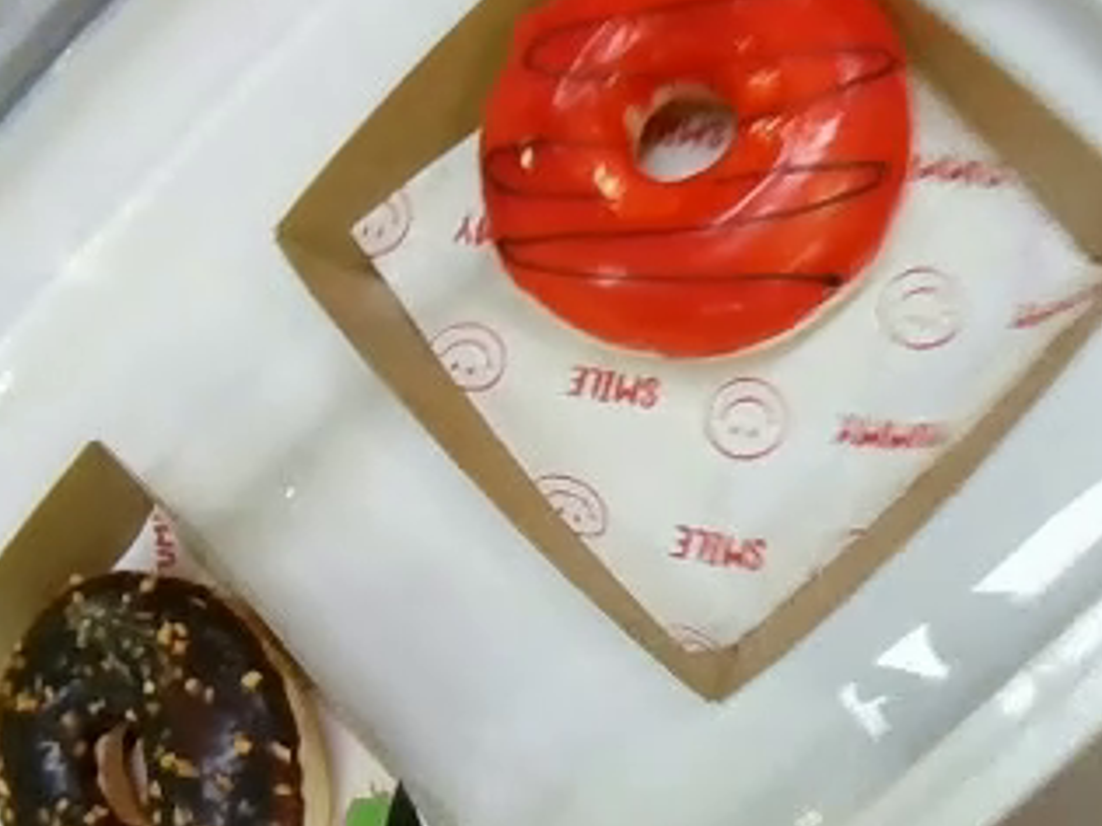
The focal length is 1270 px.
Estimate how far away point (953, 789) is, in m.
0.233
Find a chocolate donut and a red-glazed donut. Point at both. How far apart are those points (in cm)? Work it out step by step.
Chocolate donut: at (159, 778), depth ≈ 24.1 cm
Red-glazed donut: at (704, 264), depth ≈ 24.5 cm
Gap in the image plane ≈ 15.8 cm
Depth gap = 24.5 - 24.1 = 0.4 cm
Total distance = √(gap in the image plane² + depth gap²) = √(15.8² + 0.4²) = 15.8 cm
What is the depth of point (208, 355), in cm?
29.6
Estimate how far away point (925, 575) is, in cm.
25.7
